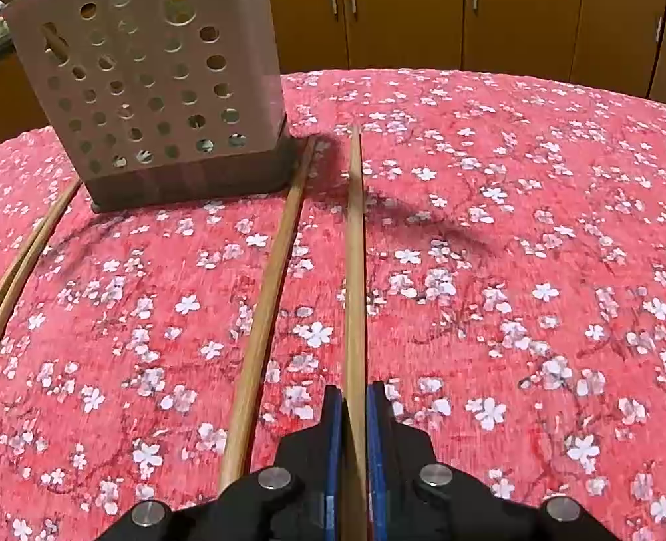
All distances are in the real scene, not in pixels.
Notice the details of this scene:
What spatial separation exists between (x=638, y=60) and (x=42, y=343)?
1.773 m

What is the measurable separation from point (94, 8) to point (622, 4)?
1584 mm

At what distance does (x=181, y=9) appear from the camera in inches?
5.55

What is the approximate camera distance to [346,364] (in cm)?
13.6

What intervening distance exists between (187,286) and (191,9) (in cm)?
12.2

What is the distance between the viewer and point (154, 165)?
0.205 m

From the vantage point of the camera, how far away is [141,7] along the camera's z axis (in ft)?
0.451

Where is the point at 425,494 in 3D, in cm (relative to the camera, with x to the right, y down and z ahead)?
(1.8, 4.5, 7.2)

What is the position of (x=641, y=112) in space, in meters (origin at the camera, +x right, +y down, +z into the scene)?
(0.273, -0.149, 0.272)

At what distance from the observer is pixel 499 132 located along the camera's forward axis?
0.241m

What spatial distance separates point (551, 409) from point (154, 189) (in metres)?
0.221

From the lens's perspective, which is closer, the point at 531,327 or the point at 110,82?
the point at 531,327

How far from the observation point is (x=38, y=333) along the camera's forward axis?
0.164 m

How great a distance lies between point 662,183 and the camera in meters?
0.199

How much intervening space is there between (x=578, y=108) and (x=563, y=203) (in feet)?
0.484

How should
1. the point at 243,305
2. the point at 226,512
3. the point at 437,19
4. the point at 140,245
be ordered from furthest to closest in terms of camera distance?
the point at 437,19 → the point at 140,245 → the point at 243,305 → the point at 226,512

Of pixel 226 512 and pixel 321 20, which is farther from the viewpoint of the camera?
pixel 321 20

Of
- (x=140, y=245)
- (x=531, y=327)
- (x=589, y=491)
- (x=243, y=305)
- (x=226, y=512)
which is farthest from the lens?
(x=140, y=245)

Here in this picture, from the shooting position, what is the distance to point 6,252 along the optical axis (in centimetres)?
21.8

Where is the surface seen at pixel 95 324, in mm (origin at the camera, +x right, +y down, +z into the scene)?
(-109, 23, 164)

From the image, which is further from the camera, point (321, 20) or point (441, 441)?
point (321, 20)

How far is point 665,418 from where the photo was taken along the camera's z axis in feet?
0.344

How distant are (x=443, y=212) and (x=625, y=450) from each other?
132 millimetres
